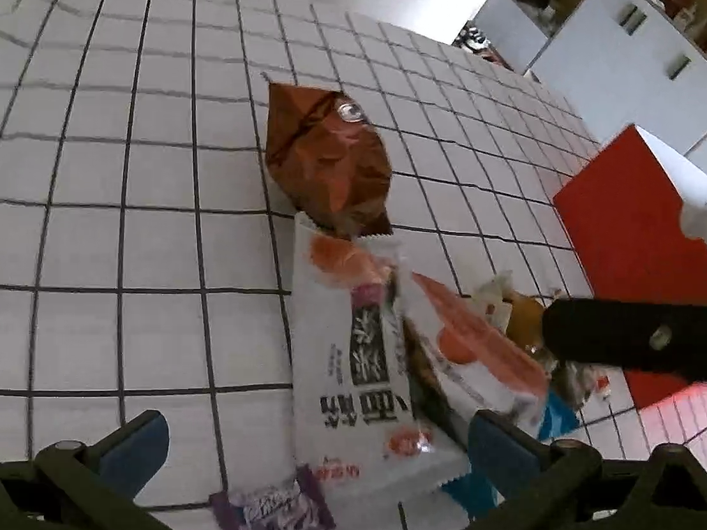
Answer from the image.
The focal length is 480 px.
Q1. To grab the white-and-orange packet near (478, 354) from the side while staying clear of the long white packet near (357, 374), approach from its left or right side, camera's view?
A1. right

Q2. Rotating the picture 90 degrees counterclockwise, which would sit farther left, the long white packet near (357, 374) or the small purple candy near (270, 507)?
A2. the long white packet

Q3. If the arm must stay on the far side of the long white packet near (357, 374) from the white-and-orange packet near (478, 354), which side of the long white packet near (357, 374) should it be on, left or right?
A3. left

